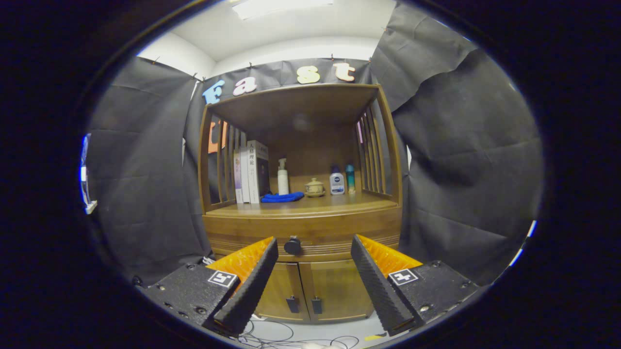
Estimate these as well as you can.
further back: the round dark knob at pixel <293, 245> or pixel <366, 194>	pixel <366, 194>
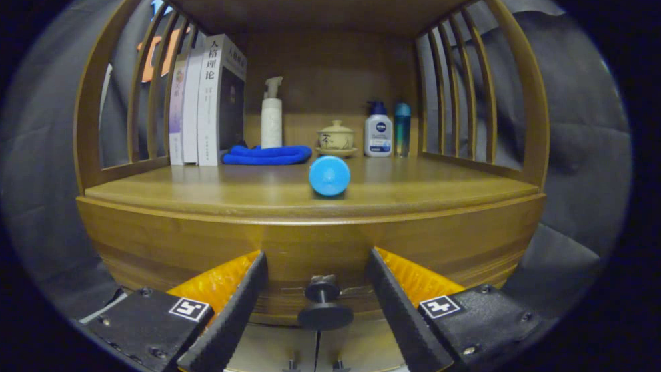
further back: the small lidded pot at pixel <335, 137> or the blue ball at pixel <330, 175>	small lidded pot
